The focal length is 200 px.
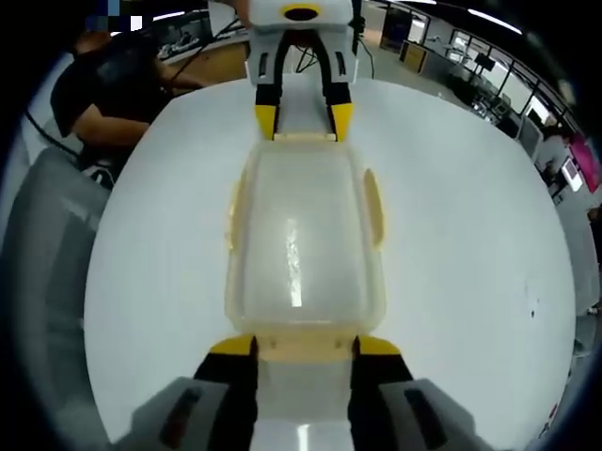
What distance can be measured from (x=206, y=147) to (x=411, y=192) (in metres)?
0.233

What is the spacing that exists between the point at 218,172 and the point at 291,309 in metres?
0.149

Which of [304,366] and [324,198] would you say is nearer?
[304,366]

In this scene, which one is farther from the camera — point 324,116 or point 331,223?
point 324,116

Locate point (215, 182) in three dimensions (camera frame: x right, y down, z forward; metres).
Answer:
(-0.084, -0.056, 0.173)

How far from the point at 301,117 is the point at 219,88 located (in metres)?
0.221

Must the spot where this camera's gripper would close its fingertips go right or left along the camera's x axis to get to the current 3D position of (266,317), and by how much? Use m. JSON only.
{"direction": "left", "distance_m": 0.034}

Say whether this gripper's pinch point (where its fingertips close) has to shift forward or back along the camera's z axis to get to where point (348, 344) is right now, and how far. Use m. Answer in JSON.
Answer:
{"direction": "back", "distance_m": 0.018}

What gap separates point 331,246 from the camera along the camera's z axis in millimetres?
138

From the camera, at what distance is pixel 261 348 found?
106 mm

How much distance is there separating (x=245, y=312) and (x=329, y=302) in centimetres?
5.5

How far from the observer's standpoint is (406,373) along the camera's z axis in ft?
0.197

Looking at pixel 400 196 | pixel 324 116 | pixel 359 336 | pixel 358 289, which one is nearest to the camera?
pixel 359 336

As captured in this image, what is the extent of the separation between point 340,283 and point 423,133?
257 mm

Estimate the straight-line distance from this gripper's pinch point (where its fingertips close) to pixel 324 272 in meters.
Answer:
0.034

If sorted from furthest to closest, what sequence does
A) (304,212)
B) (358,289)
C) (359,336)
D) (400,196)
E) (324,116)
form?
(324,116), (400,196), (304,212), (358,289), (359,336)

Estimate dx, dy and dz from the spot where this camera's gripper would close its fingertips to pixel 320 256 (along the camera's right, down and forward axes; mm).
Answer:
(1, -44, 6)

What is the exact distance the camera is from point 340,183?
170 millimetres

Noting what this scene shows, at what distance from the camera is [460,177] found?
188 mm

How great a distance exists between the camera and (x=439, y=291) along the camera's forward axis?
13.3 cm

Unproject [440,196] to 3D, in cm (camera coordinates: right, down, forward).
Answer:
(15.0, -4.7, 17.2)

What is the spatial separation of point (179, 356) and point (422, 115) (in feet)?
1.498

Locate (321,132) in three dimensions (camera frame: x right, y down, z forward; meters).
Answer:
(0.022, -0.125, 0.204)

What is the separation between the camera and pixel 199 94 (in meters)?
0.274

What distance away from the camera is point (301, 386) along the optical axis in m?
0.108

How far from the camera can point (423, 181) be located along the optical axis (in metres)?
0.179

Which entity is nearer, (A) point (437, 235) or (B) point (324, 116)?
(A) point (437, 235)
